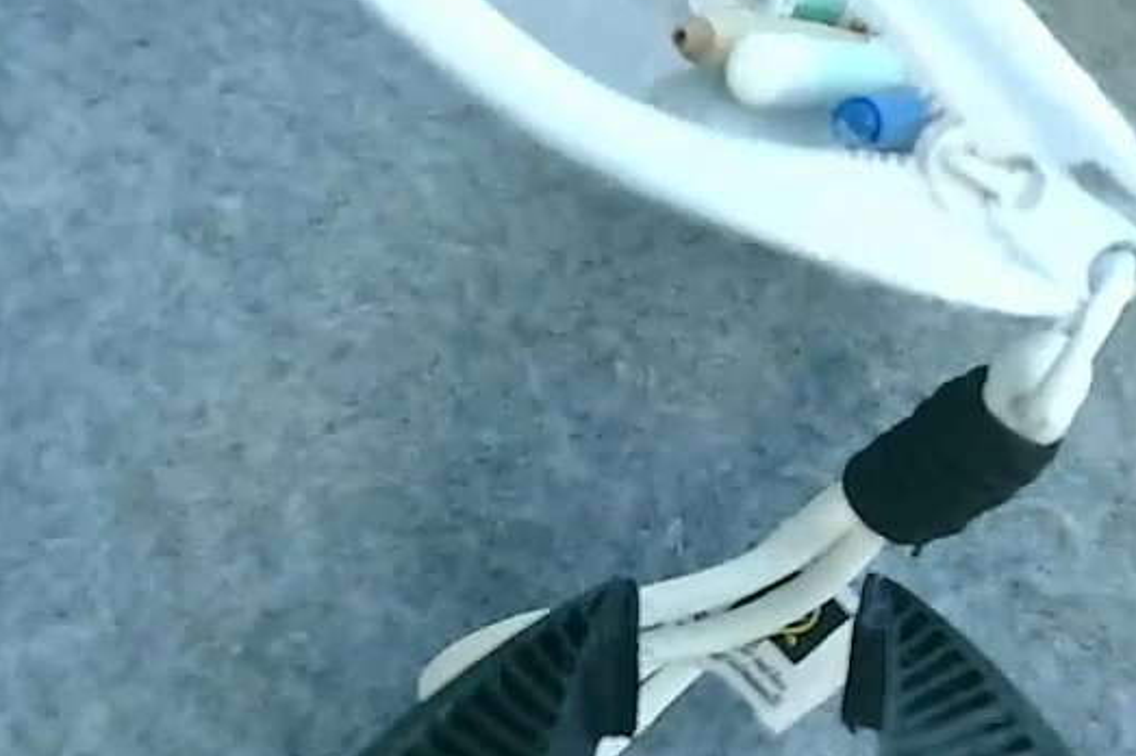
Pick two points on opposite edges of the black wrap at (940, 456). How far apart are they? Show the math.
True size ≈ 1.6 cm
Edge pixels: (909, 417), (985, 512)
Apparent size = sqrt((985 - 909)^2 + (512 - 417)^2) = 122 px
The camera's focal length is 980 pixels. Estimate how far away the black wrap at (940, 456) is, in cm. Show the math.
Distance = focal length * true size / apparent size = 980 * 1.6 / 122 = 12.9 cm
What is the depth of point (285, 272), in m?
0.214
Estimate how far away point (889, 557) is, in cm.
19.7
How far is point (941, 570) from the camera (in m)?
0.198
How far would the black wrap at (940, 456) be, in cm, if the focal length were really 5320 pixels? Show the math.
Distance = focal length * true size / apparent size = 5320 * 1.6 / 122 = 69.8 cm
